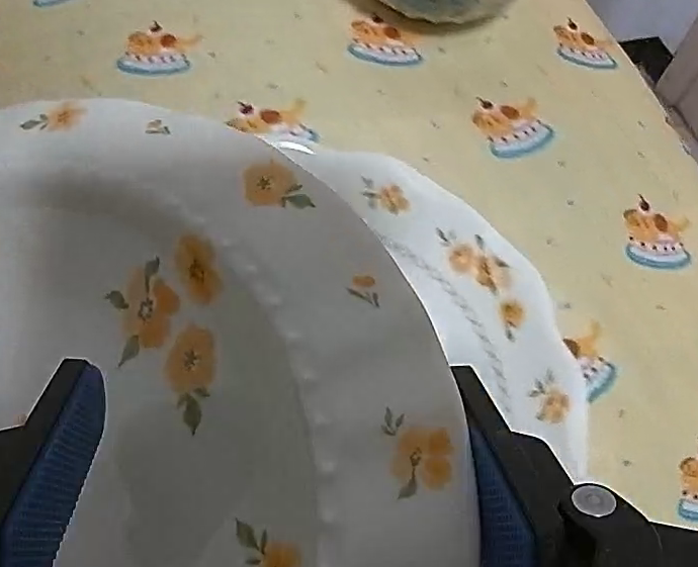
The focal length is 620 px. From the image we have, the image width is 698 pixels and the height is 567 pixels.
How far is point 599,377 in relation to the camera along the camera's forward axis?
24.3 centimetres

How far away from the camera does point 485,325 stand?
8.37 inches

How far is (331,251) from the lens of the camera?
0.119m

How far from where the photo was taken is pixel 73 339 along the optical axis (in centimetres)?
13.9

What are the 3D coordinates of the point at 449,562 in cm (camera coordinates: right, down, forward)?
(1.6, 4.3, 8.8)

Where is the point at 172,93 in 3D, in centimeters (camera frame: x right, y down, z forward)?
(-8.2, -8.9, 27.4)

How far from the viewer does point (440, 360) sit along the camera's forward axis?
0.106 m

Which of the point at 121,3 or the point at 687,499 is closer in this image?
the point at 687,499

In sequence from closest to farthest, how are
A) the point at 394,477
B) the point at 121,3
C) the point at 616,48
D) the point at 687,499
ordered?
the point at 394,477 → the point at 687,499 → the point at 121,3 → the point at 616,48

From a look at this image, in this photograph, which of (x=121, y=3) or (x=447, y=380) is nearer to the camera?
(x=447, y=380)

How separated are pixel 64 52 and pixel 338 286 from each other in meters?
0.247

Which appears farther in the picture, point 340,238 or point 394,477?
point 340,238

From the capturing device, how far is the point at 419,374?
10.4cm

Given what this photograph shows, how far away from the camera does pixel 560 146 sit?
0.284 metres

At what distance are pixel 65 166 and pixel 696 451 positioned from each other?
0.261m

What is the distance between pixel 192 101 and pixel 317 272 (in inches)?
7.40

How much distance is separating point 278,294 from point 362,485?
1.54 inches

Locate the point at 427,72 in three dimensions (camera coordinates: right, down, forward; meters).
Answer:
(0.040, -0.102, 0.293)

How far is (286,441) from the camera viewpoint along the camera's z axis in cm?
10.5

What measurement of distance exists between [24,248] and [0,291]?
0.53 inches

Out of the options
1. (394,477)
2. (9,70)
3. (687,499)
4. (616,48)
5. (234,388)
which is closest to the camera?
(394,477)

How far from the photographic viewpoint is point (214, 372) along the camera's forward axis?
0.405 ft
